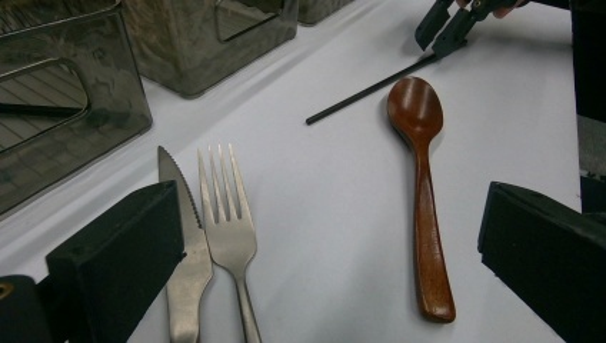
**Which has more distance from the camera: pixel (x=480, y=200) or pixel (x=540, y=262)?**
Depth comparison of pixel (x=540, y=262) and pixel (x=480, y=200): the farther is pixel (x=480, y=200).

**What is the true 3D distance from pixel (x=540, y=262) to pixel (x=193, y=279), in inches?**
The Euclidean distance from pixel (x=540, y=262) to pixel (x=193, y=279) measures 5 in.

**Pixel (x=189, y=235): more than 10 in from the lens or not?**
No

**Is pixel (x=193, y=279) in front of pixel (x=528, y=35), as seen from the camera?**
Yes

